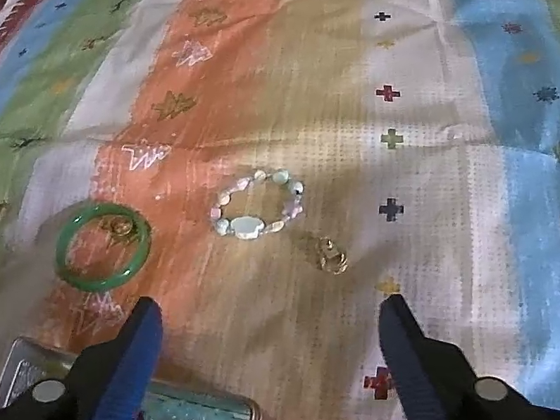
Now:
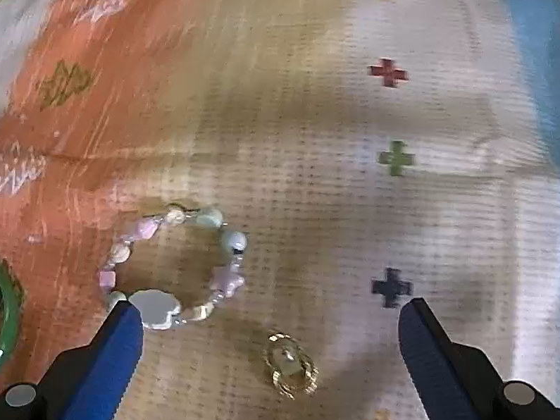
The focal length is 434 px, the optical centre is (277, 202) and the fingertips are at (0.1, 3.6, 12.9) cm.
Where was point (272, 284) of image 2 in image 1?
[319, 211]
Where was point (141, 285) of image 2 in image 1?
[238, 214]
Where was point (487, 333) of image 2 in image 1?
[452, 233]
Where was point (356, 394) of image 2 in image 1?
[372, 268]
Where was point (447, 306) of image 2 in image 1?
[426, 219]
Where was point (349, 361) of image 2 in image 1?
[367, 250]
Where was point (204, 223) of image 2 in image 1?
[278, 178]
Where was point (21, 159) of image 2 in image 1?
[152, 147]
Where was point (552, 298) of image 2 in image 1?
[497, 214]
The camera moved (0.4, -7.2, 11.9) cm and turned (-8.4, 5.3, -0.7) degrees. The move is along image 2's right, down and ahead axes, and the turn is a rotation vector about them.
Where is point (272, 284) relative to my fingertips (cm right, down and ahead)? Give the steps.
In image 1: (319, 211)
Lens distortion: small
Without the rotation = (319, 211) rotated by (8.4, -5.3, 0.7) degrees = (279, 147)
Parallax in y = 147 - 284 = -137 px
Pixels from centre = 147 - 202 = -55 px
Depth = (focal length · move down - pixels from centre · move ahead) / parallax = (434 · (-7.2) - (-55) · 11.9) / (-137) = (-3124.8 - (-654.5)) / (-137) = -2470.3 / (-137) = 18.0 cm
Right of the camera = (x - centre x) · depth / focal length = (272 - 277) · 18.0 / 434 = -0.2 cm
Down from the camera = (y - centre y) · depth / focal length = (284 - 202) · 18.0 / 434 = 3.4 cm
From the fingertips = (right, down, depth) - fingertips = (-0.2, 3.4, 18.0) - (0.1, 3.6, 12.9) = (-0.3, -0.2, 5.1) cm
Between the fingers? no
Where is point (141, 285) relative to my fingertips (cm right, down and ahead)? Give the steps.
In image 1: (238, 214)
Lens distortion: small
Without the rotation = (238, 214) rotated by (8.4, -5.3, 0.7) degrees = (197, 149)
Parallax in y = 149 - 285 = -136 px
Pixels from centre = 149 - 202 = -53 px
Depth = (focal length · move down - pixels from centre · move ahead) / parallax = (434 · (-7.2) - (-53) · 11.9) / (-136) = (-3124.8 - (-630.7)) / (-136) = -2494.1 / (-136) = 18.3 cm
Right of the camera ≈ -6.0 cm
Down from the camera ≈ 3.7 cm
From the fingertips = (right, down, depth) - fingertips = (-6.0, 3.7, 18.3) - (0.1, 3.6, 12.9) = (-6.1, 0.1, 5.4) cm
Between the fingers? no
